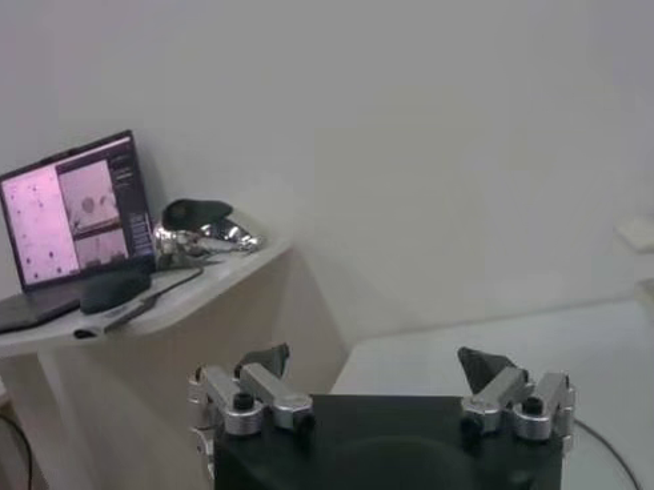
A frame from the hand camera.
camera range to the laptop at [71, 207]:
884 millimetres
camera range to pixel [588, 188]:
615 millimetres
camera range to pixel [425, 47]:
643 millimetres
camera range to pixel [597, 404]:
435 millimetres
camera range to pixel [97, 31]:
813 millimetres
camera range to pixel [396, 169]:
699 millimetres
